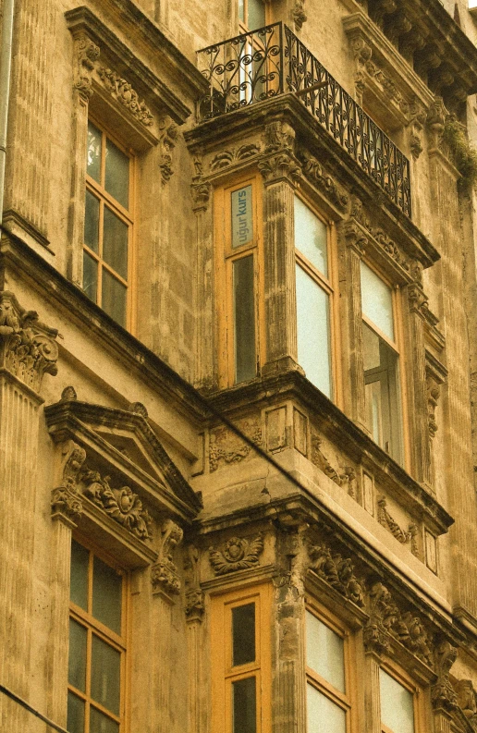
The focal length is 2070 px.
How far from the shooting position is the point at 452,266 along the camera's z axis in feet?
89.9

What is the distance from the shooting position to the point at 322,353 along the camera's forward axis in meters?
19.9

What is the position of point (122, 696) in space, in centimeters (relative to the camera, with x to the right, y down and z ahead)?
(-96, 273, 1712)

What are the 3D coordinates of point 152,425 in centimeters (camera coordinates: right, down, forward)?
(-77, 53, 1842)

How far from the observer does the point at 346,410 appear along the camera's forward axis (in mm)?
19781

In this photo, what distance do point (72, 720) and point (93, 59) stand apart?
655 centimetres

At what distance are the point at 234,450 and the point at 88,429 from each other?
1969 mm

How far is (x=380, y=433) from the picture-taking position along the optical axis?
21094 mm

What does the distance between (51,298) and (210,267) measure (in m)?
2.92

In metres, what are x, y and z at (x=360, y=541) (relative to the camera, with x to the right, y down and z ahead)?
(1.10, 1.58, 18.73)

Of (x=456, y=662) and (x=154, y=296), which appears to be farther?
(x=456, y=662)

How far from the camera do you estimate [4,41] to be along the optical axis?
17.9 m

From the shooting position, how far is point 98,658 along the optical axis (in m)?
17.0

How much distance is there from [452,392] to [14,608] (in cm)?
1161

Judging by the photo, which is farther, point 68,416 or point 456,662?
point 456,662

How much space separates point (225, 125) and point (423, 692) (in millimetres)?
5888

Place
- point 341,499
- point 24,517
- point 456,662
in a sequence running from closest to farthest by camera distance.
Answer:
point 24,517, point 341,499, point 456,662

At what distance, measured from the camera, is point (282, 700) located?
17.0 metres

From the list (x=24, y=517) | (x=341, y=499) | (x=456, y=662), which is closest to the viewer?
(x=24, y=517)

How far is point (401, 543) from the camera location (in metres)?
20.2

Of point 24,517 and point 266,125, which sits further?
point 266,125

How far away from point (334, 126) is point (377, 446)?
379 centimetres

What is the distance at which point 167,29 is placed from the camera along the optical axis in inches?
834
